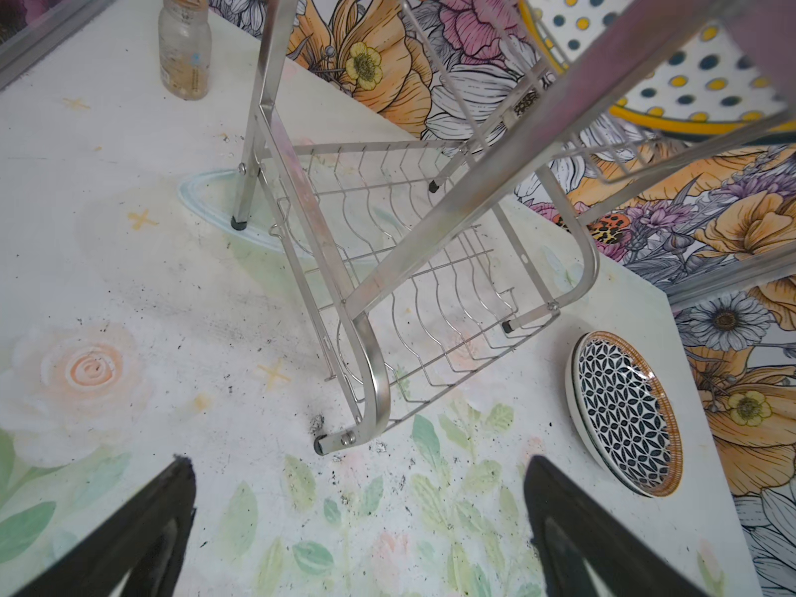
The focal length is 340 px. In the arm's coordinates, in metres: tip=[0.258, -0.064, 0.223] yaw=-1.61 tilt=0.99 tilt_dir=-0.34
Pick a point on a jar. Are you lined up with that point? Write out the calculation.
Jar: pixel (183, 34)
Going straight down, the gripper lands at: (253, 470)
Offset right in the picture: about -0.130 m
Offset up in the picture: about 0.371 m
Picture right, in the arm's axes = (cos(yaw), sin(yaw)) = (cos(-1.61), sin(-1.61)) = (-0.039, -0.999)
Picture up, in the arm's axes = (-sin(yaw), cos(yaw)) = (0.999, -0.039)
Move = offset right * picture right + offset up * picture up = -0.130 * (-0.039, -0.999) + 0.371 * (0.999, -0.039) = (0.376, 0.115) m
Goal = tip + move = (0.258, -0.064) + (0.376, 0.115) = (0.634, 0.051) m
Distance to move = sqrt(0.376^2 + 0.115^2) = 0.393 m
Lined up (within 0.02 m)? 0.393 >= 0.02, so no
